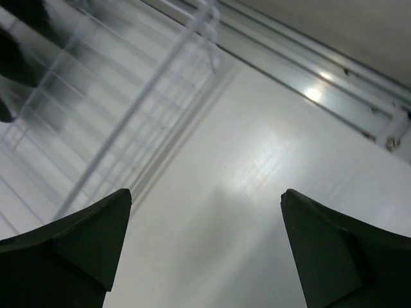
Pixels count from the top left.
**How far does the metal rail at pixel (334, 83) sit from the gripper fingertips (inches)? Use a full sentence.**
The distance separating the metal rail at pixel (334, 83) from the fingertips is 8 inches.

